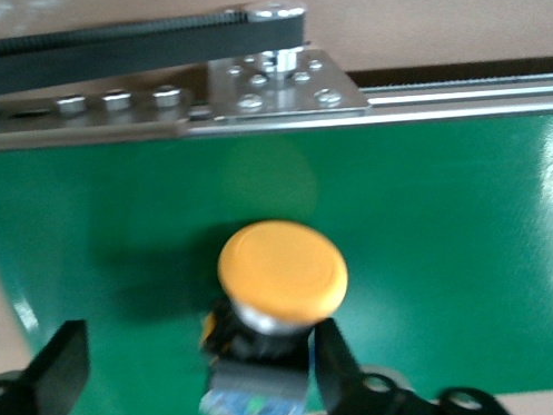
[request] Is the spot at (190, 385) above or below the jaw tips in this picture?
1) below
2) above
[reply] 1
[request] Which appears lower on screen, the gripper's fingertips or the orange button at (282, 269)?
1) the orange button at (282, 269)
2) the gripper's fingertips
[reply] 2
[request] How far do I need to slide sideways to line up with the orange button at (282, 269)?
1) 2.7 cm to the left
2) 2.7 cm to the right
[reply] 2
